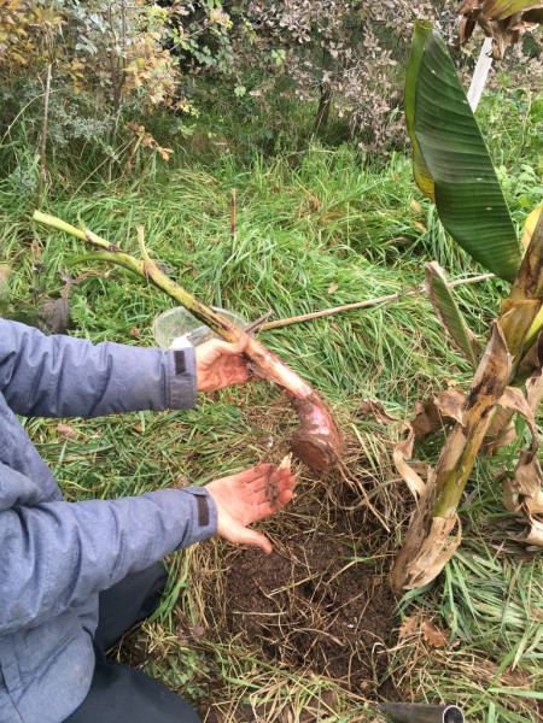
Question: Give me the range from the camera to the large green banana leaf at [456, 158].
Answer: about 1.48 m

